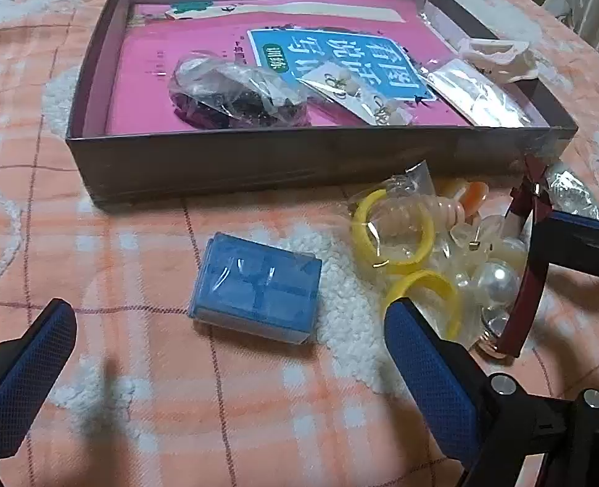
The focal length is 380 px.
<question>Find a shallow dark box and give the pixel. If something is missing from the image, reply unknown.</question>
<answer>(290, 165)</answer>
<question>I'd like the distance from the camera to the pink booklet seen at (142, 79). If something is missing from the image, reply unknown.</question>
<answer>about 20.5 cm</answer>
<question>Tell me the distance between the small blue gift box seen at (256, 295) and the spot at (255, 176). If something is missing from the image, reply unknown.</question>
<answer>about 6.1 cm</answer>
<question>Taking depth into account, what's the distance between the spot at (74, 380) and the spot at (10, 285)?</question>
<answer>about 5.1 cm</answer>
